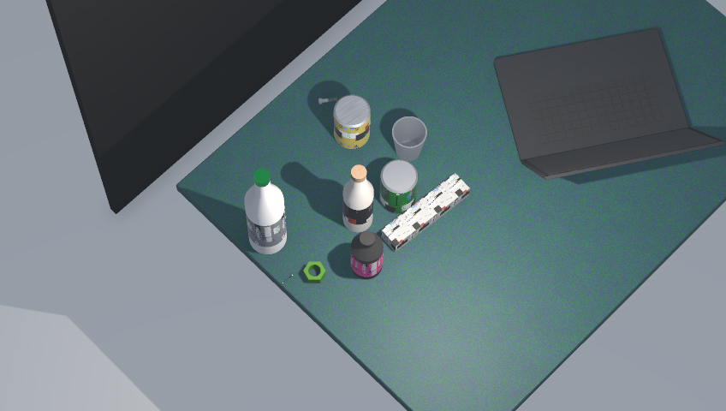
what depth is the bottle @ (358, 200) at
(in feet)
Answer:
11 feet
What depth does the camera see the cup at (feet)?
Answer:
12 feet
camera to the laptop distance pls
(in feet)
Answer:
12 feet
